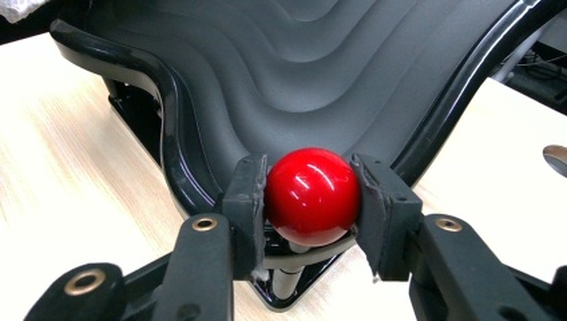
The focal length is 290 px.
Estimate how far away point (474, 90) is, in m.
0.122
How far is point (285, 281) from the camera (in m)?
0.174
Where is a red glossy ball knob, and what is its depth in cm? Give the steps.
Location: (312, 198)
Endpoints: (312, 149), (312, 245)
Span in pixels = 245 - 149 = 96 px
True span ~ 3.0 cm
Depth = focal length * true span / span in pixels = 290 * 3.0 / 96 = 9.1 cm
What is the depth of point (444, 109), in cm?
11.9
